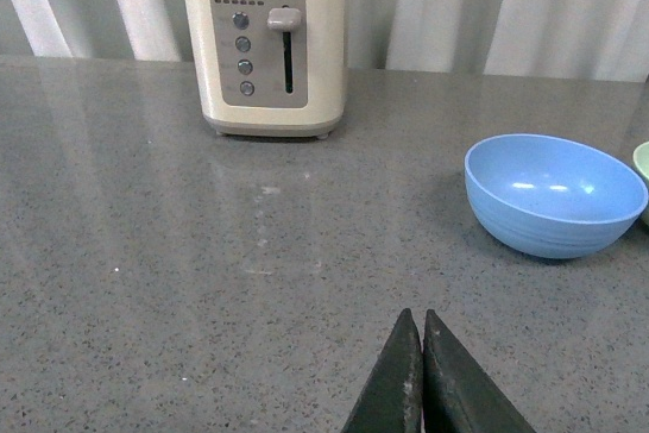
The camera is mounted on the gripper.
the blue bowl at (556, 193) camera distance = 409 mm
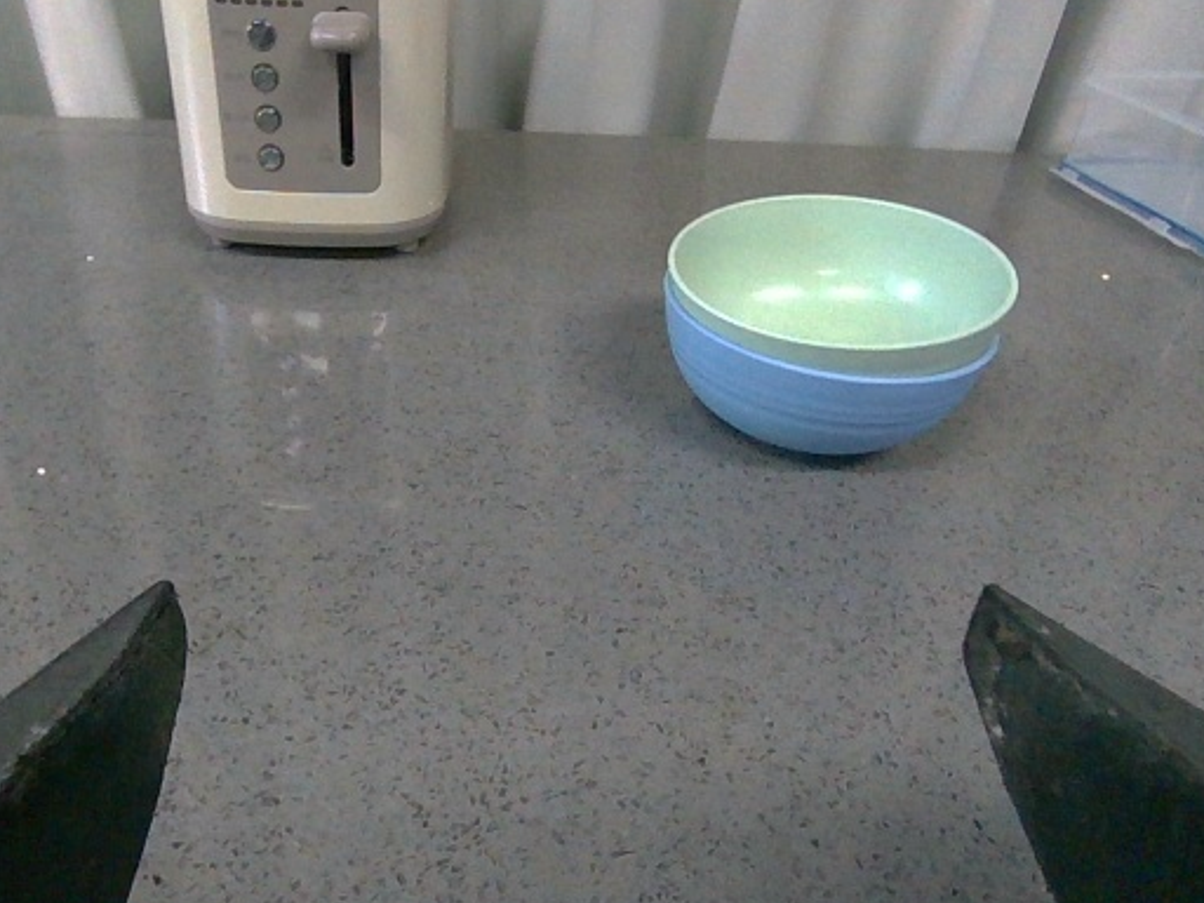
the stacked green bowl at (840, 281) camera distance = 443 mm
